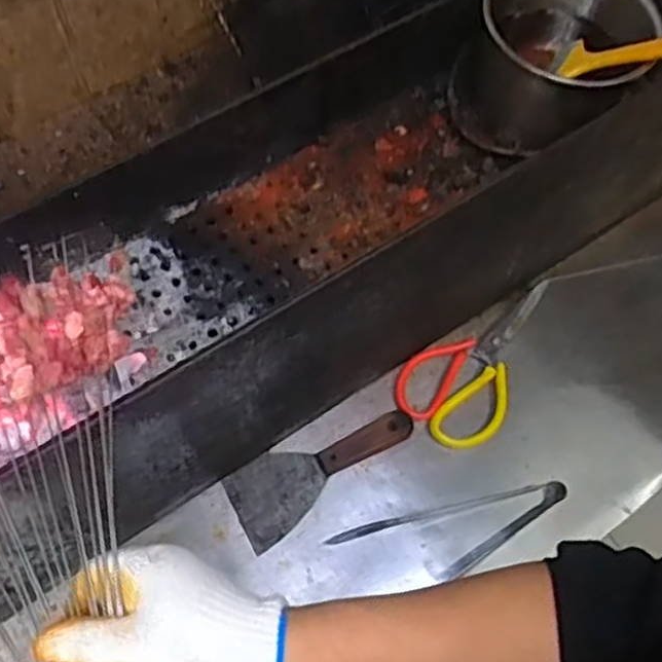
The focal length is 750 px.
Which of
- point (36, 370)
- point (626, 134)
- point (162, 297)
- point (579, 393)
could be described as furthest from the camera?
point (579, 393)

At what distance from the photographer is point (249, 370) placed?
1.916 feet

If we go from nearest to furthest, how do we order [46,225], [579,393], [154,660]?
1. [154,660]
2. [46,225]
3. [579,393]

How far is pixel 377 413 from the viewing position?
0.796m

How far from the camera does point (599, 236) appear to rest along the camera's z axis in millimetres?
927

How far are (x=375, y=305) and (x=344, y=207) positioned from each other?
0.119 m

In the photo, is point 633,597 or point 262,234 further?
point 262,234

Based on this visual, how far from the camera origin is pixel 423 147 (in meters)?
0.756

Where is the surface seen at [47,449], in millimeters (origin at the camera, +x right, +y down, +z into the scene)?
(-185, 78, 481)

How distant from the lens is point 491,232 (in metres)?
0.711

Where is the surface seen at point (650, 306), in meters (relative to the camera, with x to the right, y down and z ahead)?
(0.358, -0.026, 0.867)

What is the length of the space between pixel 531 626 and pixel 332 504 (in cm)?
35.0

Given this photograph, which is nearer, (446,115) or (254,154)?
(254,154)

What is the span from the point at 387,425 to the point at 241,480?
0.158 m

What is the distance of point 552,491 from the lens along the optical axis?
75.3cm

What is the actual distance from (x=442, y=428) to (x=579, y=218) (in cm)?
26.2

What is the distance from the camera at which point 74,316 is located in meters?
0.506

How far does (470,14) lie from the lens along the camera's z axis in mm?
731

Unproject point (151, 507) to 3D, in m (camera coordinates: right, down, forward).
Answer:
(-0.166, 0.163, 0.682)

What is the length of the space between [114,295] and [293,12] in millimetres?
611

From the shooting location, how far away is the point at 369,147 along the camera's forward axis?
2.475 ft

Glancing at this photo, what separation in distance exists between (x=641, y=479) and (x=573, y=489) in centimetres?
9.3
